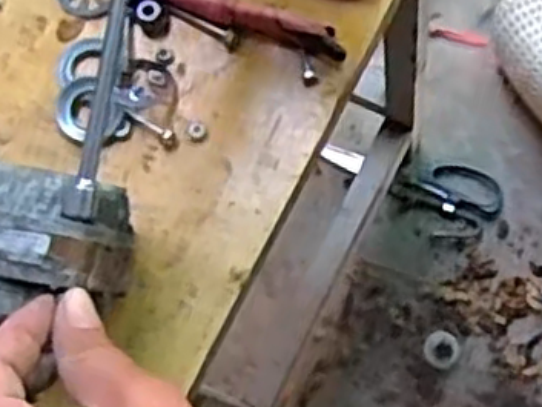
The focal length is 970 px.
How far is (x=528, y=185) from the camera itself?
2.849 ft

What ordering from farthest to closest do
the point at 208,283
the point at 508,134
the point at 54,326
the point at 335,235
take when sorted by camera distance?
the point at 508,134 → the point at 335,235 → the point at 208,283 → the point at 54,326

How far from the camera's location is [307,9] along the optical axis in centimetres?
46.9

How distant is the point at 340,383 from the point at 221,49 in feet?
1.52

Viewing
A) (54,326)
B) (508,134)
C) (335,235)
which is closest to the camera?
(54,326)

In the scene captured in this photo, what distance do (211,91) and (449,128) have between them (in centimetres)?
47.0

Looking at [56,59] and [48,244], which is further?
[56,59]

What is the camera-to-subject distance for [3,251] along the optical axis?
14.53 inches

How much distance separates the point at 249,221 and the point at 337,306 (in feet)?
1.41

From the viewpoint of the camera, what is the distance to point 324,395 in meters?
0.86

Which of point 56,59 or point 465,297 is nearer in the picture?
point 56,59

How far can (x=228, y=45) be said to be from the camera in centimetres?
47.0

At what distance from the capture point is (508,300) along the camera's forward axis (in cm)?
83.8

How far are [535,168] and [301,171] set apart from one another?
1.573ft

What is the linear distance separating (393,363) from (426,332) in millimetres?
40

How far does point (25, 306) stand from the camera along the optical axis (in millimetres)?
361

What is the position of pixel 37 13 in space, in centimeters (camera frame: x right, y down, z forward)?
(-11.4, -9.4, 48.9)

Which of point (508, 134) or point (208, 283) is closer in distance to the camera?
point (208, 283)

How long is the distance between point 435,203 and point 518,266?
0.310ft

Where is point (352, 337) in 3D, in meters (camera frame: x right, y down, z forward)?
(0.072, 0.118, 0.854)

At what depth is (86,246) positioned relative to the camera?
37.3cm

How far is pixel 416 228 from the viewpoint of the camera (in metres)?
0.87

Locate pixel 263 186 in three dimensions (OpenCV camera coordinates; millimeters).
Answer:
(-3, -8, 452)
